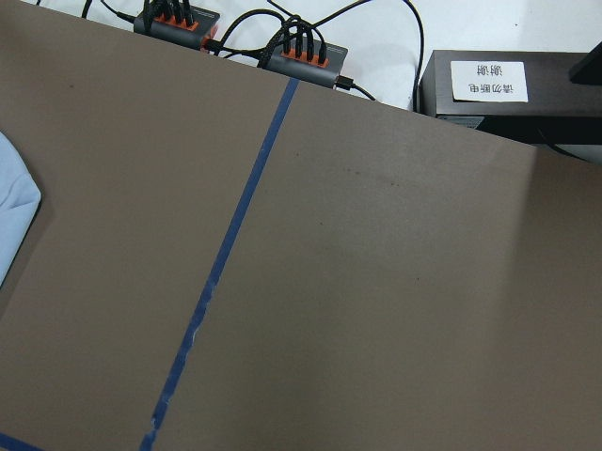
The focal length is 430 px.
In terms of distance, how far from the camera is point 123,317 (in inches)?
15.29

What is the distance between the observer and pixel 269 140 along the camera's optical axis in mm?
428

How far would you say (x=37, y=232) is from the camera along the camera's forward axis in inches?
16.17

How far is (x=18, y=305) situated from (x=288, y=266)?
0.247 m

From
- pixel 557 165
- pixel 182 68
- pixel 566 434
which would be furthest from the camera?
pixel 182 68

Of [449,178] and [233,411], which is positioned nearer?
[233,411]

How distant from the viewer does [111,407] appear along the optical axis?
369 millimetres

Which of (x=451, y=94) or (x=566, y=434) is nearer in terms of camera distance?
(x=566, y=434)

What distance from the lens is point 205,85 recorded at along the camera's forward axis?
444 millimetres

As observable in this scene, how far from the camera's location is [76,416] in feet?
1.207

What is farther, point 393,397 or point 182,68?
point 182,68

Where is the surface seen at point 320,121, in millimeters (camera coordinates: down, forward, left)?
(-102, 431, -18)

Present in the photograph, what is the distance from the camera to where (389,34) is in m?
0.567

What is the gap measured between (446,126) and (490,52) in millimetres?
131

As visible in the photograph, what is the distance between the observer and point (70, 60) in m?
0.456

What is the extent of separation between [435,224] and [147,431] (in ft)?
1.018

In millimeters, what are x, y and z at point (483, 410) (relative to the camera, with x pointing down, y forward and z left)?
(156, 363, -151)

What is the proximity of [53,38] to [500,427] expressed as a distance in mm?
577

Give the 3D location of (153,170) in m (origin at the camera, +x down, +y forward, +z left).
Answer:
(-0.052, 0.423, 0.144)

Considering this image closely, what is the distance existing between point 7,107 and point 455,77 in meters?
0.474

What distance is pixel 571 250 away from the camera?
0.394 metres

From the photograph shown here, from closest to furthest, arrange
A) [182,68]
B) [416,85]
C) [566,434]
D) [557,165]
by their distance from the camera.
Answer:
[566,434]
[557,165]
[182,68]
[416,85]

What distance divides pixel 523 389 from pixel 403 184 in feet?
0.670
